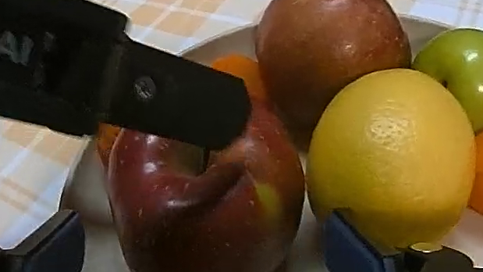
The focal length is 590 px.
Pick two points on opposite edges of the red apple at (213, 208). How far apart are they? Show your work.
Physical span ~ 5.5 cm
Opposite edges: (117, 230), (304, 189)
Apparent span = sqrt((304 - 117)**2 + (230 - 189)**2) = 191 px
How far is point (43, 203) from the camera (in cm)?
24.3
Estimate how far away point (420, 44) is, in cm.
24.6
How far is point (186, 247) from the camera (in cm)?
13.9
